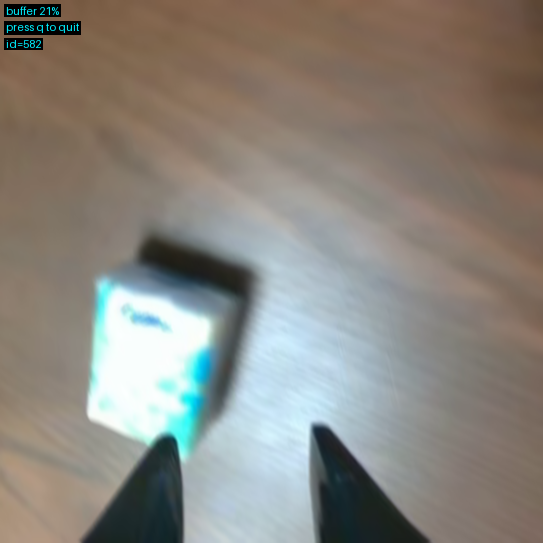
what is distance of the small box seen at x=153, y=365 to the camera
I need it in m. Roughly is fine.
Roughly 0.21 metres.
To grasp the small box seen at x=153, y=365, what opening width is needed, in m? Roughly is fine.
I'd say 0.05 metres.
